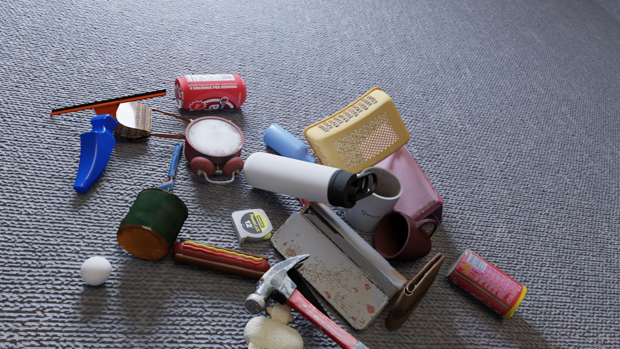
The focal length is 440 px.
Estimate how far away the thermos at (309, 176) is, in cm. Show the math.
Opposite edges: (243, 168), (373, 191)
Physical span across the line of sight ~ 24.0 cm
Apparent span = sqrt((373 - 243)**2 + (191 - 168)**2) = 132 px
Depth = focal length * physical span / apparent span = 440 * 24.0 / 132 = 80.0 cm
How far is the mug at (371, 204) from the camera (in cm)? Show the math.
Opposite edges: (390, 172), (353, 227)
Physical span across the line of sight ~ 12.6 cm
Apparent span = sqrt((390 - 353)**2 + (227 - 172)**2) = 66 px
Depth = focal length * physical span / apparent span = 440 * 12.6 / 66 = 84.0 cm
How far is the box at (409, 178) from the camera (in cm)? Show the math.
Opposite edges: (392, 152), (439, 223)
Physical span across the line of sight ~ 18.1 cm
Apparent span = sqrt((439 - 392)**2 + (223 - 152)**2) = 85 px
Depth = focal length * physical span / apparent span = 440 * 18.1 / 85 = 93.7 cm
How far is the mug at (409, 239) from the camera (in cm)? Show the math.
Opposite edges: (374, 232), (434, 232)
Physical span across the line of sight ~ 10.9 cm
Apparent span = 434 - 374 = 60 px
Depth = focal length * physical span / apparent span = 440 * 10.9 / 60 = 79.9 cm
